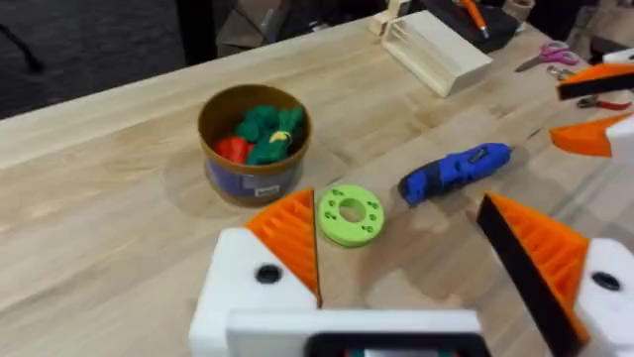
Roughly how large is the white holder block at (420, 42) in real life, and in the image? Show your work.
Real size ~ 20.2 cm
Opposite edges: (391, 21), (474, 83)
Size in the image = sqrt((474 - 391)**2 + (83 - 21)**2) = 104 px
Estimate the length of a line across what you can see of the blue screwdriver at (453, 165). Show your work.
Real size ~ 5.1 cm
Opposite edges: (449, 154), (462, 186)
Size in the image = sqrt((462 - 449)**2 + (186 - 154)**2) = 35 px
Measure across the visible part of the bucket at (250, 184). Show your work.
Real size ~ 15.9 cm
Opposite edges: (255, 84), (255, 204)
Size in the image = 204 - 84 = 120 px
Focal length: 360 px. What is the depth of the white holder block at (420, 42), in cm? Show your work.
Depth = focal length * real size / size in the image = 360 * 20.2 / 104 = 69.9 cm
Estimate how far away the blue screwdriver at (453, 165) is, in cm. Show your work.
Depth = focal length * real size / size in the image = 360 * 5.1 / 35 = 52.5 cm
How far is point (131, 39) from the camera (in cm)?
190.3
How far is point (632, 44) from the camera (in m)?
1.180
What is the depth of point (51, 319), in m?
0.373
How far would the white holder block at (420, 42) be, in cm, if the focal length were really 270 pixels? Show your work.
Depth = focal length * real size / size in the image = 270 * 20.2 / 104 = 52.4 cm
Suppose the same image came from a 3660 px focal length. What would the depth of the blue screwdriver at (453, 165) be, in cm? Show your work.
Depth = focal length * real size / size in the image = 3660 * 5.1 / 35 = 533.3 cm
